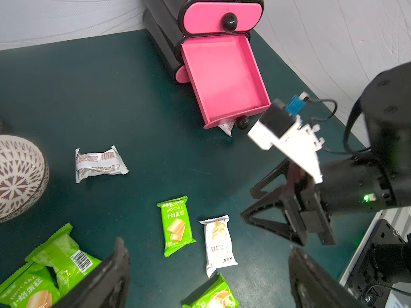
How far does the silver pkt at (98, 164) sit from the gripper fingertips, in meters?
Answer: 0.271 meters.
